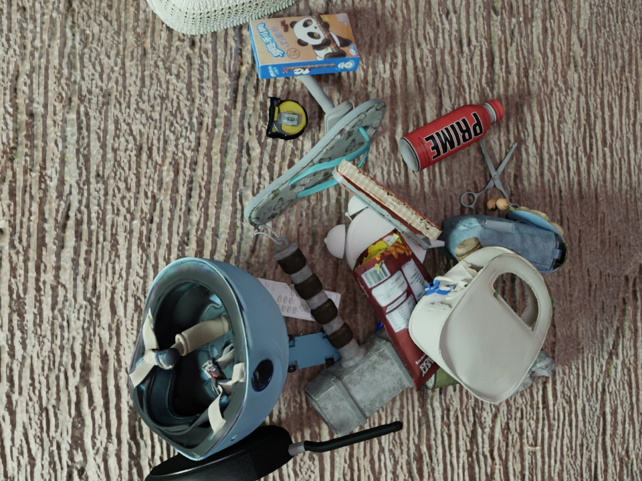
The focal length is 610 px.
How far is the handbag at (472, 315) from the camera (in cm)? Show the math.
Edges: (535, 267), (445, 370)
Physical size ≈ 19.7 cm
Size in pixels = sqrt((535 - 445)^2 + (370 - 267)^2) = 137 px
Depth = focal length * physical size / size in pixels = 610 * 19.7 / 137 = 87.7 cm
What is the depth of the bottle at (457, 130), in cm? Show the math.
Edges: (403, 157), (502, 106)
Physical size ≈ 18.0 cm
Size in pixels = sqrt((502 - 403)^2 + (157 - 106)^2) = 111 px
Depth = focal length * physical size / size in pixels = 610 * 18.0 / 111 = 98.9 cm
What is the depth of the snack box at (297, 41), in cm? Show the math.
Edges: (252, 50), (355, 41)
Physical size ≈ 15.4 cm
Size in pixels = sqrt((355 - 252)^2 + (50 - 41)^2) = 103 px
Depth = focal length * physical size / size in pixels = 610 * 15.4 / 103 = 91.2 cm
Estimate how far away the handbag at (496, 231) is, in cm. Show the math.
Edges: (442, 227), (566, 245)
Physical size ≈ 20.2 cm
Size in pixels = sqrt((566 - 442)^2 + (245 - 227)^2) = 125 px
Depth = focal length * physical size / size in pixels = 610 * 20.2 / 125 = 98.6 cm
